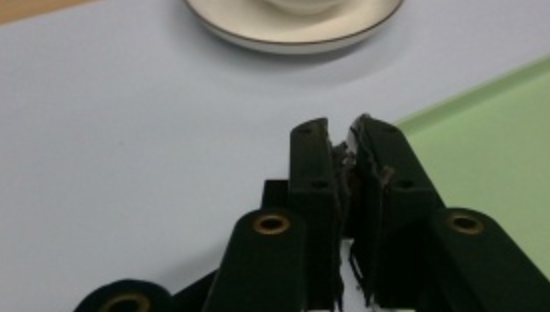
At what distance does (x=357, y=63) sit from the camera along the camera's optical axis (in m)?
0.32

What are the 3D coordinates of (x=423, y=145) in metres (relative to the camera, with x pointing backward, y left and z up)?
(-0.274, -0.095, 0.007)

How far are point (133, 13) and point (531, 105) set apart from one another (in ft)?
1.04

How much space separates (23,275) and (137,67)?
15.9 centimetres

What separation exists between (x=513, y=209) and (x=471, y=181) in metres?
0.03

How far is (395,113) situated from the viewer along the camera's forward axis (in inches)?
11.62

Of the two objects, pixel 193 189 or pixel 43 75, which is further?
pixel 43 75

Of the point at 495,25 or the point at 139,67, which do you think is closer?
the point at 139,67

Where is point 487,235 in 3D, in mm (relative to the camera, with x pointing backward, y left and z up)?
(-68, -34, -13)

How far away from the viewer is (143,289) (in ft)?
0.21

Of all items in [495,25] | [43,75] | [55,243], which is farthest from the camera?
[495,25]

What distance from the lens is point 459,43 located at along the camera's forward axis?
335mm

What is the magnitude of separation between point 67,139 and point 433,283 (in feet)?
0.89

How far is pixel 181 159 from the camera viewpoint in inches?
10.93

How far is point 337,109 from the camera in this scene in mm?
298

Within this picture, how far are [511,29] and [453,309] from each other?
35.5cm

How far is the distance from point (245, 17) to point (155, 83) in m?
0.09

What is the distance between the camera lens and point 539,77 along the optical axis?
0.31 m

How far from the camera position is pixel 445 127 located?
0.28 metres

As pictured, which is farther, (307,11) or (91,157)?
(307,11)

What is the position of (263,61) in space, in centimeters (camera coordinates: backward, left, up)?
(-32.7, 0.9, 7.2)

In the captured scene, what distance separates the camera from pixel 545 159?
0.27 m

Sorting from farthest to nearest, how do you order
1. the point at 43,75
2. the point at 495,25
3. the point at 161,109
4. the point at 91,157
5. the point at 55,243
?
the point at 495,25 → the point at 43,75 → the point at 161,109 → the point at 91,157 → the point at 55,243
